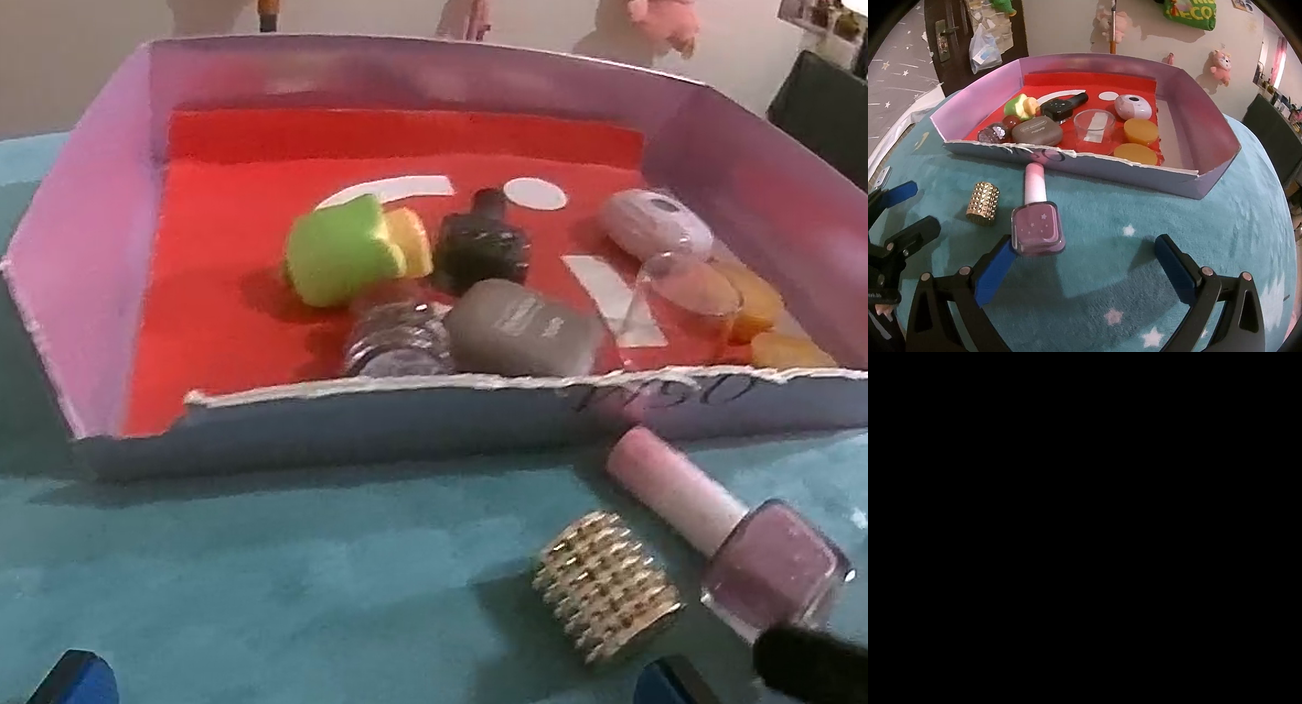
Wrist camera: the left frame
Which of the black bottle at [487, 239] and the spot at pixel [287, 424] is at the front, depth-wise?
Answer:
The spot at pixel [287, 424].
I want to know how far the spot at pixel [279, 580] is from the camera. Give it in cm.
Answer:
15.0 cm.
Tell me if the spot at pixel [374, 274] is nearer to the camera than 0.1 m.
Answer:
No.
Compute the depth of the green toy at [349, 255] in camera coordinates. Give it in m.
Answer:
0.217 m.
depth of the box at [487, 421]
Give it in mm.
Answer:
171 mm.
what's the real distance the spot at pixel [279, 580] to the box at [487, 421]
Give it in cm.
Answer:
6.4 cm.
